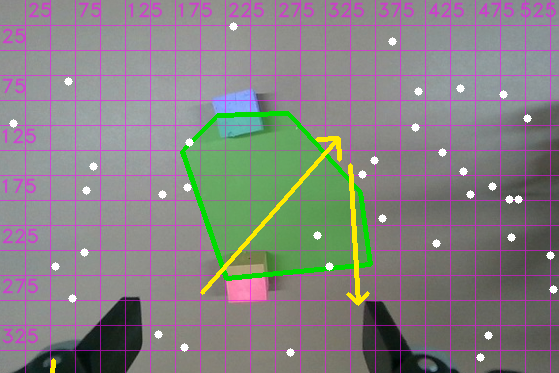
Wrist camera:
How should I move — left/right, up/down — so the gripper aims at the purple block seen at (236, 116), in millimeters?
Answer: The offset is 49 mm to the left and 119 mm up.
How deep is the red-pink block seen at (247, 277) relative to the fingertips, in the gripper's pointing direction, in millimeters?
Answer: 401 mm more.
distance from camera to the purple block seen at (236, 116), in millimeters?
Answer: About 545 mm.
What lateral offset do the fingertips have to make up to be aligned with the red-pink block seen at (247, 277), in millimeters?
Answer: That's 36 mm to the left.
